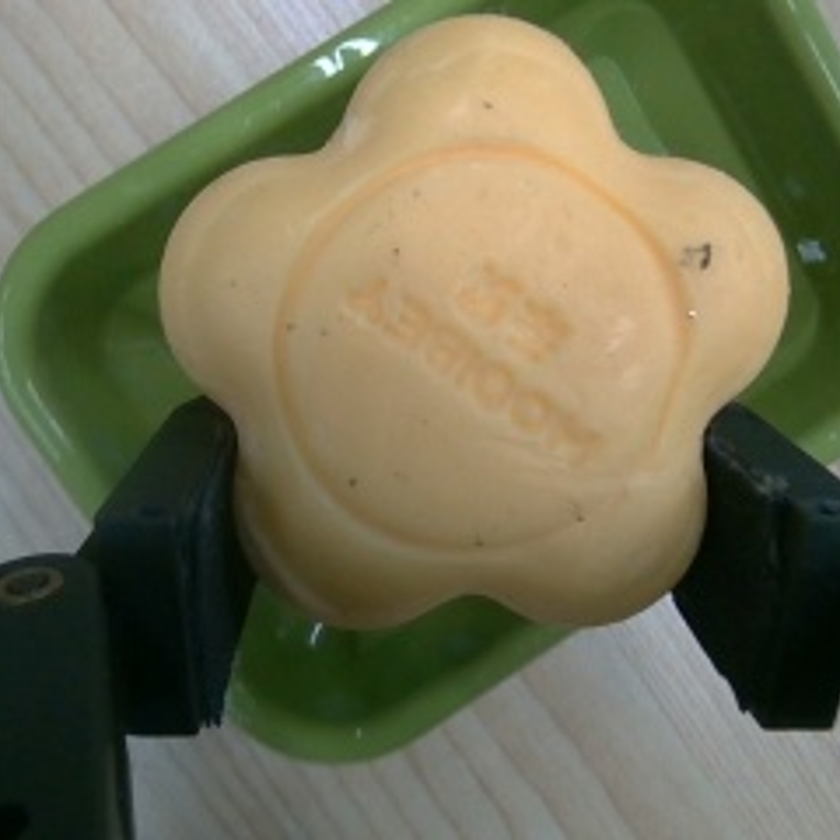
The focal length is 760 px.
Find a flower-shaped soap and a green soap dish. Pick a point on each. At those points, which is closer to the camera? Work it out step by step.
Flower-shaped soap: at (477, 292), depth ~ 6.5 cm
Green soap dish: at (726, 78), depth ~ 11.3 cm
Compare the depths: 6.5 < 11.3
Closer to the camera: flower-shaped soap
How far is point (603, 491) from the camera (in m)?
0.069
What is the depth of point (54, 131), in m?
0.134
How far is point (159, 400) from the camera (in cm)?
12.3
